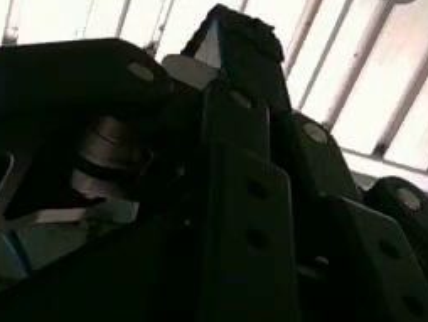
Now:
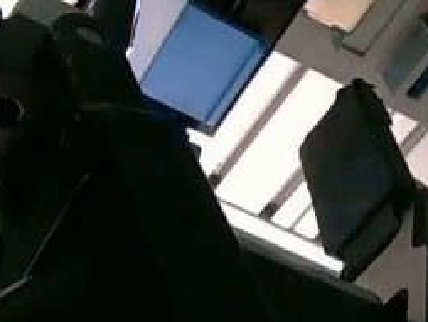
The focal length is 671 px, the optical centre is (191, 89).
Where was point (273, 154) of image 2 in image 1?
hidden
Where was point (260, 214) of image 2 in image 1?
hidden
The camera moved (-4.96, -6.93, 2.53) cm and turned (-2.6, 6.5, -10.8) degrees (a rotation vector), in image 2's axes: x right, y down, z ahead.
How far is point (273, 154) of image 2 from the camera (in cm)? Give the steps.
Same point in image 1: hidden, so can't triangulate
Depth ≈ 37.3 cm
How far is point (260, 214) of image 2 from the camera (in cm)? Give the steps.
Same point in image 1: hidden, so can't triangulate
Depth ≈ 39.7 cm
